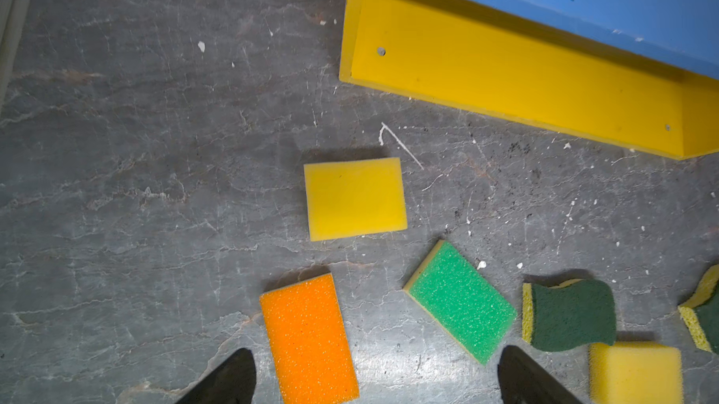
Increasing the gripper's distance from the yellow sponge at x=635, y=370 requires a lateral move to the left.
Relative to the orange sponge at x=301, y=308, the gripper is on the right.
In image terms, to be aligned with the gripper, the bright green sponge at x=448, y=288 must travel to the left.
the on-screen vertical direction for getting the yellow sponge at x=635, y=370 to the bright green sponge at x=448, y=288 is up
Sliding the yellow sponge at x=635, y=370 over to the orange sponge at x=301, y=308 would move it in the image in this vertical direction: up.
